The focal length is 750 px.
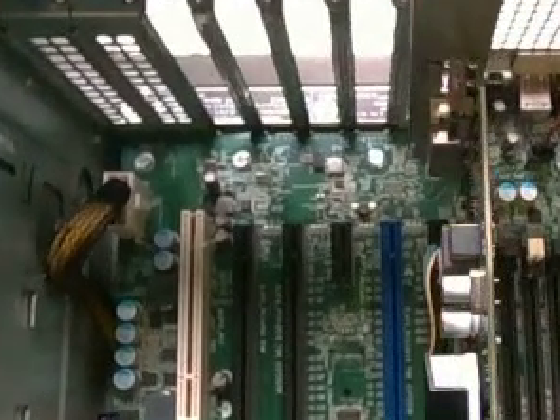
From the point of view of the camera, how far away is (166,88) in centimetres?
29.1

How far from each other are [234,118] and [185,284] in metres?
0.072

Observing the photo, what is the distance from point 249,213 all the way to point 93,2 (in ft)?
0.395

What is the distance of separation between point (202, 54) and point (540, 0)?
0.388ft

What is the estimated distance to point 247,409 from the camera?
30.5 centimetres

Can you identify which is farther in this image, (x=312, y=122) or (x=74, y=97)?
(x=312, y=122)

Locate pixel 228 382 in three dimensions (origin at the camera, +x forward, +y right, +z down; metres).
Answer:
(0.307, -0.020, 0.070)

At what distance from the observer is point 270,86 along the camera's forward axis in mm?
289

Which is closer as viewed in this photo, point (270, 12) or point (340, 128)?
point (270, 12)

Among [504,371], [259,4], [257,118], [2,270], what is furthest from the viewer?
[257,118]

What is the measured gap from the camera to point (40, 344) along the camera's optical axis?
27.7cm

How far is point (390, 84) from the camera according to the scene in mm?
282

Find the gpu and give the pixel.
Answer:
[456, 417]

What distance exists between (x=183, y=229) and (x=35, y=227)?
61 millimetres

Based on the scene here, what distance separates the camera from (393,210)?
321 mm

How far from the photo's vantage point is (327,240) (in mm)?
321

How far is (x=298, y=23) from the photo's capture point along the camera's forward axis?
0.243 metres

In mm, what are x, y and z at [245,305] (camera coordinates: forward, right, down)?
(316, -13, 40)
